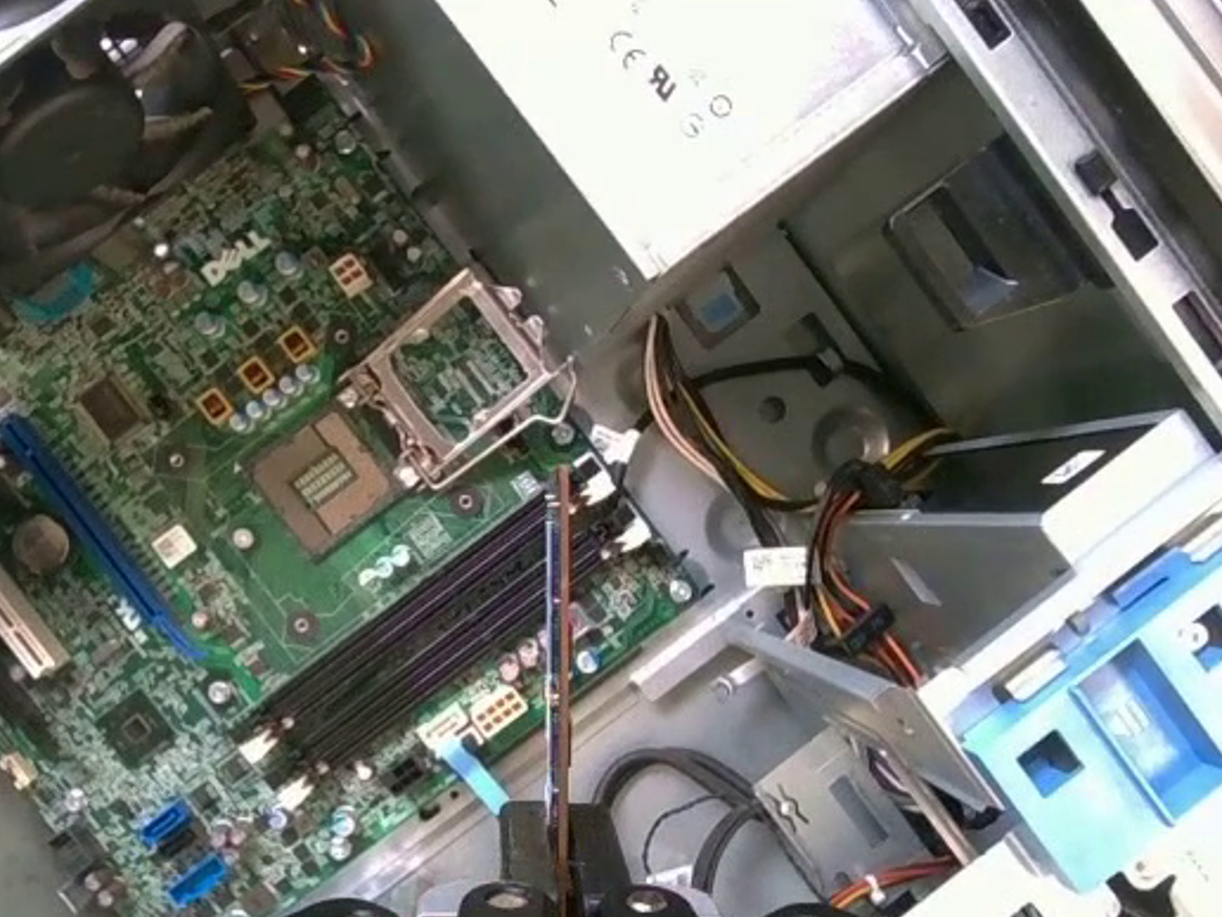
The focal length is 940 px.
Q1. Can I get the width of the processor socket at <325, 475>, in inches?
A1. That'd be about 1.6 in.

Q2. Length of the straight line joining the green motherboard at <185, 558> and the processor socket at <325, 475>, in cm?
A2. Best guess: 6.0 cm.

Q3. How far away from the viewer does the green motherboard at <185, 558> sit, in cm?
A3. I'd say 34.2 cm.

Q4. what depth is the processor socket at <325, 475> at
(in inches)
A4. Roughly 13.4 in from the viewpoint.

